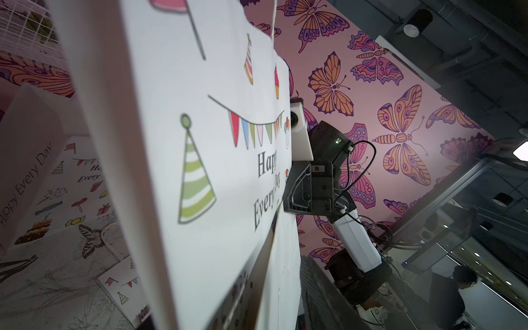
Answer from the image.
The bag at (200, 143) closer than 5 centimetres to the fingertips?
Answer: No.
